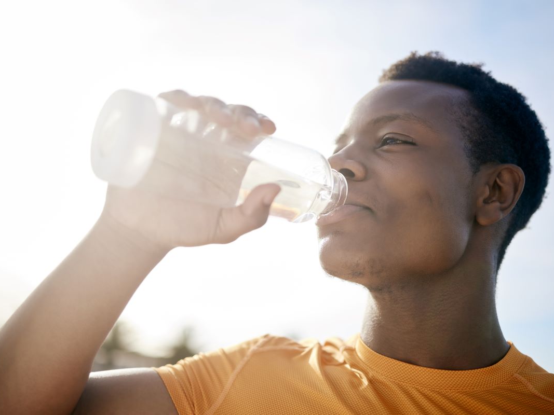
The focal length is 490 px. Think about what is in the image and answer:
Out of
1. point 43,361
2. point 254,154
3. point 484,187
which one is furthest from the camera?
point 484,187

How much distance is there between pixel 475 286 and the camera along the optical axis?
232 centimetres

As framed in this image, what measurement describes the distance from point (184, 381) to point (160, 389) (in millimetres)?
102

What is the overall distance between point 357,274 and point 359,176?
1.40 ft

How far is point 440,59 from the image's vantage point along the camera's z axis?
9.58ft

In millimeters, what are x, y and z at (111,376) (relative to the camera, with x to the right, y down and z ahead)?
(-654, 667, 1921)

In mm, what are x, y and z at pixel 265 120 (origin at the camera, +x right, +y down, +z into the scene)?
(-42, -305, 1700)

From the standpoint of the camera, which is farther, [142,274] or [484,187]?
[484,187]

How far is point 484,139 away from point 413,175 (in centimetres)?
58

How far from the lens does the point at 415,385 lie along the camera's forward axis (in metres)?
2.01

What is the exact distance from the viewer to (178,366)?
2104 mm

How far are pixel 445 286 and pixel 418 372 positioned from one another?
0.43 m

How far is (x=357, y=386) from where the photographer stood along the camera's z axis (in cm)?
205

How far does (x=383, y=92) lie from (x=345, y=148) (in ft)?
1.40

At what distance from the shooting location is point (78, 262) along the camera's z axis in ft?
5.48

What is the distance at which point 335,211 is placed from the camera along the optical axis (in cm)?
210

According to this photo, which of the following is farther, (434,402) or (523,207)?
(523,207)

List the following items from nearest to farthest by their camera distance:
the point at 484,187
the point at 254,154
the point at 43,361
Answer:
the point at 43,361
the point at 254,154
the point at 484,187

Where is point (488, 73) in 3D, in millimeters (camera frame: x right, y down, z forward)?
(1296, -820, 3005)

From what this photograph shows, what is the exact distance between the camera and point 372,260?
6.64 ft

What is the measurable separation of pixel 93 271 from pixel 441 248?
140 centimetres

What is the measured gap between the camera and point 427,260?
2083 millimetres

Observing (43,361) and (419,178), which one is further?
(419,178)
